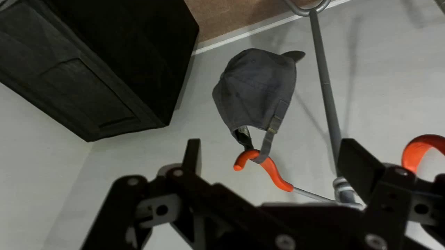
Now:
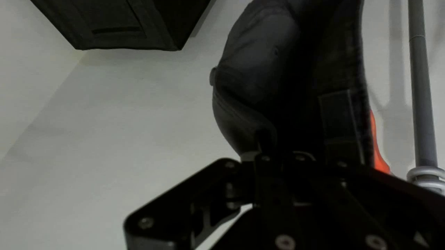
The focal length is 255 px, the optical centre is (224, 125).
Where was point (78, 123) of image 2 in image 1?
[98, 201]
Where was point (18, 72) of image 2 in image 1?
[45, 171]
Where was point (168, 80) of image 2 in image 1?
[164, 149]
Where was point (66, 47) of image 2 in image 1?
[80, 142]
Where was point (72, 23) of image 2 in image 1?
[82, 123]
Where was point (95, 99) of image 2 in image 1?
[109, 178]
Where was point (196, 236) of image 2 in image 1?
on the gripper
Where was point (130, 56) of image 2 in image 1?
[131, 136]
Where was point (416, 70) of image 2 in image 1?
[327, 108]
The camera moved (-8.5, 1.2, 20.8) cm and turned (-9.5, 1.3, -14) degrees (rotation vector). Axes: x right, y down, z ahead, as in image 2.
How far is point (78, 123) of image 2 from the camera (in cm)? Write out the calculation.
In image 1: (98, 201)
Lens distortion: small
Without the rotation = (98, 201) rotated by (9.5, -1.3, 14) degrees = (85, 125)
Shift in x = 85 − 78 = 7 px, too small to triangulate
Depth by eye ≈ 95.4 cm
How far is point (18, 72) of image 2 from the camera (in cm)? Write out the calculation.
In image 1: (45, 171)
Lens distortion: small
Without the rotation = (45, 171) rotated by (9.5, -1.3, 14) degrees = (36, 83)
Shift in x = 36 − 18 = 18 px
Pixels from centre = 36 − 224 = -188 px
Depth = (focal length × move right − pixels from centre × move ahead) / shift = (255 × (-8.5) − (-188) × 20.8) / 18 = (-2167.5 − (-3910.4)) / 18 = 1742.9 / 18 = 96.8 cm
